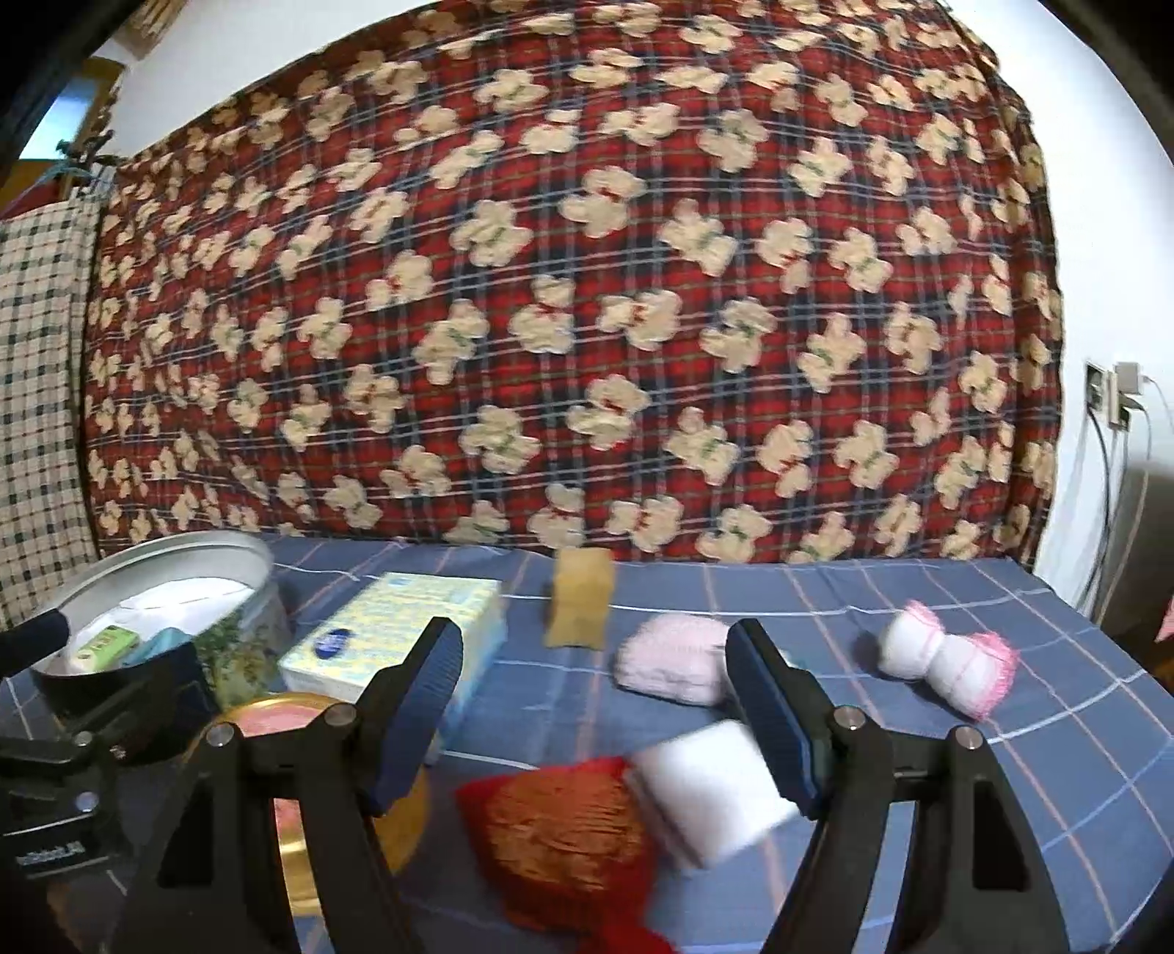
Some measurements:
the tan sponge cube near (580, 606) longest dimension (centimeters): 7.4
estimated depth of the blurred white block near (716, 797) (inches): 5.8
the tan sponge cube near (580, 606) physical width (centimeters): 4.1
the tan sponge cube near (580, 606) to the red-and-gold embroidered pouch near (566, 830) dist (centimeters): 17.2
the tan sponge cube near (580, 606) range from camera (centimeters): 30.3
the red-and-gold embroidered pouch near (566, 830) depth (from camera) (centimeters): 13.9
